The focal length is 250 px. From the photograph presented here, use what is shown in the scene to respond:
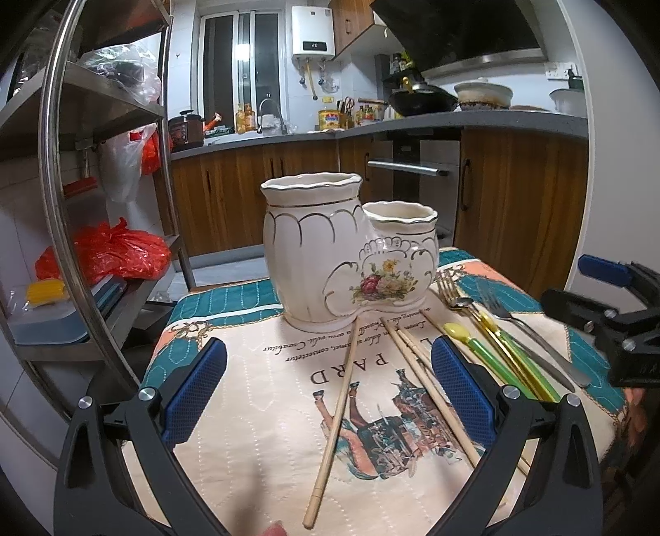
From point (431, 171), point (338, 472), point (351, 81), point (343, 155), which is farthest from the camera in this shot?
point (351, 81)

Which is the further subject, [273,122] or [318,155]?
[273,122]

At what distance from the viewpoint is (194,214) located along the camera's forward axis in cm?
142.3

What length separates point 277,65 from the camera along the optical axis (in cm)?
167.6

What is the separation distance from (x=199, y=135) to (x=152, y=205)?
56.3cm

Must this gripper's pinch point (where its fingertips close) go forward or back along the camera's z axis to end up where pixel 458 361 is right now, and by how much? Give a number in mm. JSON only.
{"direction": "back", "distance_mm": 44}

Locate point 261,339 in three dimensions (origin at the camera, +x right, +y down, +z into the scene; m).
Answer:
(-0.060, 0.063, 0.222)

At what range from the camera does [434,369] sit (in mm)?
105

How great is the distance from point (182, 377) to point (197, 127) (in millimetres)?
1793

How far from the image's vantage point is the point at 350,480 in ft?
0.349

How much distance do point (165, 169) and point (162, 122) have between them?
15.7 cm

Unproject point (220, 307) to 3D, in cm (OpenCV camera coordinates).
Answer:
(-11.9, 4.1, 26.5)

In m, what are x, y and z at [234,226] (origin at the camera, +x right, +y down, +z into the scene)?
(-0.594, -0.284, 1.539)

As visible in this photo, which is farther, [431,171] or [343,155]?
[343,155]

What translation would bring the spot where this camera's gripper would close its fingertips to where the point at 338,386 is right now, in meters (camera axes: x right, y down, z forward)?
(0.008, 0.050, 0.042)

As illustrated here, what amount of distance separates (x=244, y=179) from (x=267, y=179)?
0.145 metres

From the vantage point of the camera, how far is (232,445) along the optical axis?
0.414ft

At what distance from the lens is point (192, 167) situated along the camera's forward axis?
1292 mm

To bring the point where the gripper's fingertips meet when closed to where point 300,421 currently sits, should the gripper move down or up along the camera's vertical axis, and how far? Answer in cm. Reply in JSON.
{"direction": "down", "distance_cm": 6.5}

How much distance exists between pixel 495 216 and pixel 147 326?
1.045 m

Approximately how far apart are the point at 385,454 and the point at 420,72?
71.97 inches

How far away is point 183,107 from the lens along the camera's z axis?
55.18 inches

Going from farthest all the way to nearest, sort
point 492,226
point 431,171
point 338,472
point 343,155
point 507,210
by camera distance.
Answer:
1. point 343,155
2. point 431,171
3. point 492,226
4. point 507,210
5. point 338,472

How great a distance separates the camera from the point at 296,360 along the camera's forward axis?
0.200 m

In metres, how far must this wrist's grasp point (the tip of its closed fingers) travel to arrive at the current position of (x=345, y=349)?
0.086

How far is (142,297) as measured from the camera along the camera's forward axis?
42.1cm

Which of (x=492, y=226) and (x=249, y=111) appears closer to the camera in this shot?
(x=492, y=226)
